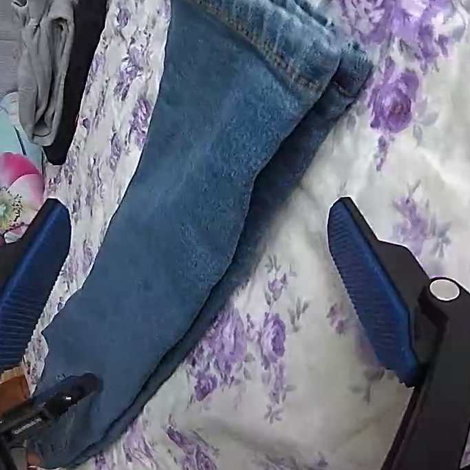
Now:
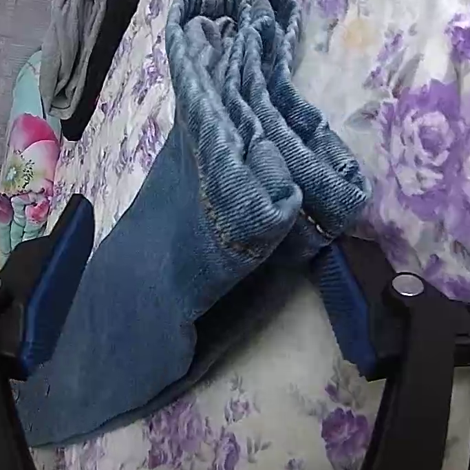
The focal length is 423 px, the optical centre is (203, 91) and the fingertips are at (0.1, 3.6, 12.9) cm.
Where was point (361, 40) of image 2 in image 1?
out of view
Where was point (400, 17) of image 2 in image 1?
out of view
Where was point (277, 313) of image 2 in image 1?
[300, 180]
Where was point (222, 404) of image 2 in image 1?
[261, 291]
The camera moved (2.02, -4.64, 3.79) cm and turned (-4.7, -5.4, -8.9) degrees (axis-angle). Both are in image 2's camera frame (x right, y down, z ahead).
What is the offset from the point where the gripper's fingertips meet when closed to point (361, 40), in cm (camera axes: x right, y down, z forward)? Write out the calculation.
Match in image 1: out of view, so can't triangulate
Depth by eye ≈ 12.3 cm
Right of the camera ≈ 4.9 cm
Down from the camera ≈ -1.5 cm
Offset = (right, down, depth) - fingertips = (4.9, -1.5, 12.3) - (0.1, 3.6, 12.9) = (4.8, -5.1, -0.6) cm
Between the fingers? no
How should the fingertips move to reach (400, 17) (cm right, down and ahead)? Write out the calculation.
Match in image 1: out of view, so can't triangulate
Depth by eye ≈ 11.0 cm
Right of the camera ≈ 5.6 cm
Down from the camera ≈ -2.1 cm
Offset = (right, down, depth) - fingertips = (5.6, -2.1, 11.0) - (0.1, 3.6, 12.9) = (5.5, -5.7, -1.9) cm
Between the fingers? no
